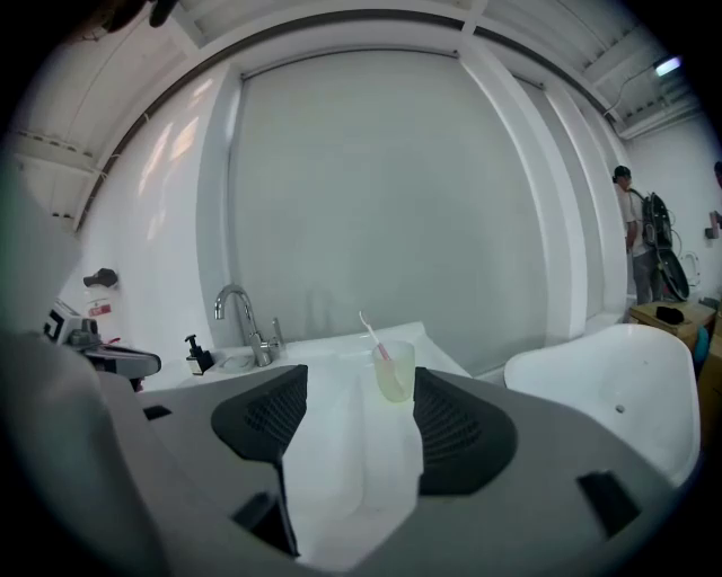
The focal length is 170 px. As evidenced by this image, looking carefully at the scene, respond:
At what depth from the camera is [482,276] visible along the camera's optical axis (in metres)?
0.649

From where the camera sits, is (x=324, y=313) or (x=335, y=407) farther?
(x=324, y=313)

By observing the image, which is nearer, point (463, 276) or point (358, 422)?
point (358, 422)

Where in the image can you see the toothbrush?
(371,331)

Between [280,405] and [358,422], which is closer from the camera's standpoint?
[280,405]

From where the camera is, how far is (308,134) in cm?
63.3

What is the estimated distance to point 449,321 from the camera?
65.9 cm

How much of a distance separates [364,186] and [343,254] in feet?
0.978

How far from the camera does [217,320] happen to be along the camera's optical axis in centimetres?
56.3

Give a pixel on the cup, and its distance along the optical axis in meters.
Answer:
[396, 378], 0.276 meters

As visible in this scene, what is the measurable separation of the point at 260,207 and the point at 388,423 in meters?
0.870

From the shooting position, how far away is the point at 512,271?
645 millimetres

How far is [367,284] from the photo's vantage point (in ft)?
2.163

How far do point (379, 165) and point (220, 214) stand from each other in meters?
0.765

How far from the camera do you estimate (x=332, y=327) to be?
670mm

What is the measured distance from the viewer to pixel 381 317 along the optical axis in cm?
66.3

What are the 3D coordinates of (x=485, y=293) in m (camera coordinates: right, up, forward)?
(0.544, -0.032, 0.652)

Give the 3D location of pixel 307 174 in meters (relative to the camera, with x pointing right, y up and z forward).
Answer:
(-0.236, 0.488, 0.644)

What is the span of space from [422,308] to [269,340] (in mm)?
564
